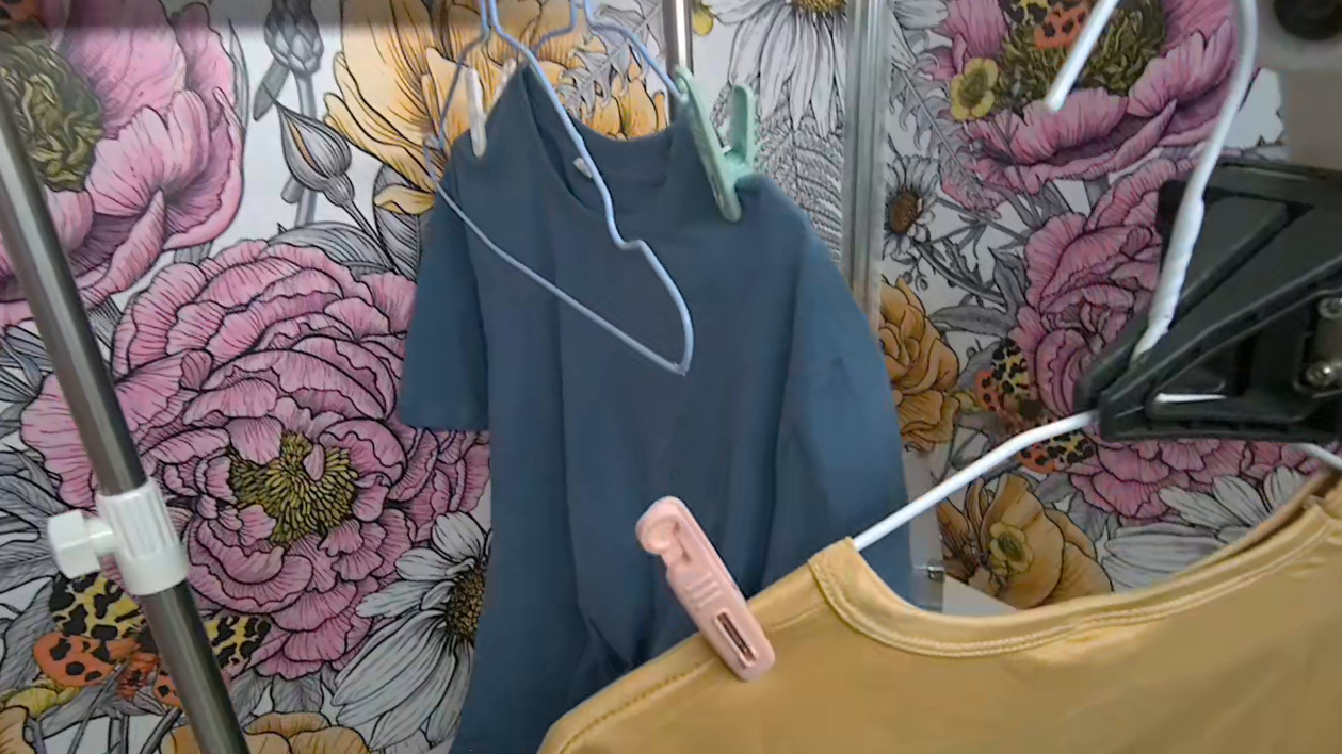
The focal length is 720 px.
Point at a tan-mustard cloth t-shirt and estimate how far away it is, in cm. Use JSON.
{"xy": [1199, 719], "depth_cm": 25.8}
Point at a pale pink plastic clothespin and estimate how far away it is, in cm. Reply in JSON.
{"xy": [666, 533], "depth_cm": 19.7}
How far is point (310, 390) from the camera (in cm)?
59.7
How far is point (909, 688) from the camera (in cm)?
22.6
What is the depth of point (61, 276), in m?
0.309
